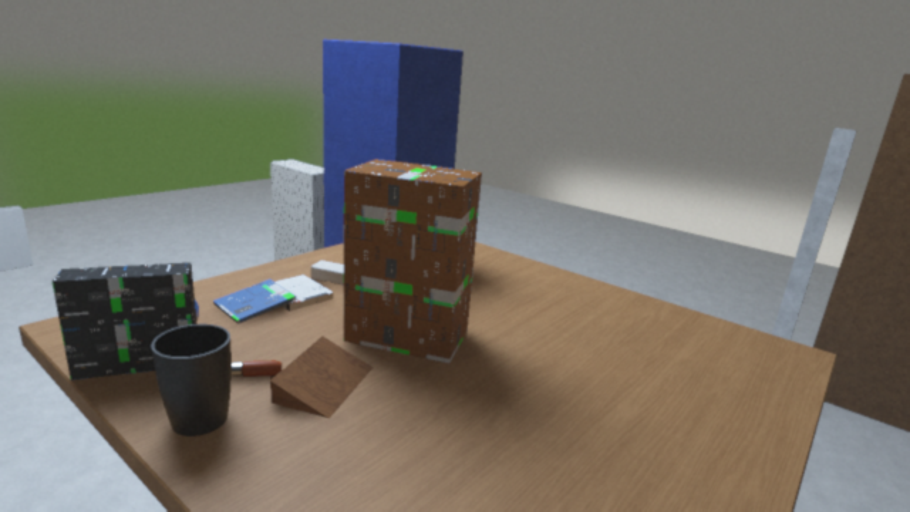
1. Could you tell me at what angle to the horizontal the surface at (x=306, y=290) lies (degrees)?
1
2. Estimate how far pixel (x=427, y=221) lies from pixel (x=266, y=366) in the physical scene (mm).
242
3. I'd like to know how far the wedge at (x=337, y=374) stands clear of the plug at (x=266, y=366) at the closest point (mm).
18
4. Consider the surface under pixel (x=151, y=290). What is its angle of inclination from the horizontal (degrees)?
90
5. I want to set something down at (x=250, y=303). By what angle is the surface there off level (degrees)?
8
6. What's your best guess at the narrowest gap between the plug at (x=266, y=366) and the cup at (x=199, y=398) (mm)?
44
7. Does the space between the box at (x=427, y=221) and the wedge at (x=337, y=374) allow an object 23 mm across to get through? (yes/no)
Yes
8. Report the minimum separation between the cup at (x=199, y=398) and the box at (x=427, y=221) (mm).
170
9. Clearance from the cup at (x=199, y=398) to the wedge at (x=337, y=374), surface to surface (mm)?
38
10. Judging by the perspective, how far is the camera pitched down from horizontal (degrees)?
20
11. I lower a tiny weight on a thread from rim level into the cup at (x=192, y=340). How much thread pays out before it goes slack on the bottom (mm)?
85
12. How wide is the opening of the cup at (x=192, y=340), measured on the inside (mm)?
62
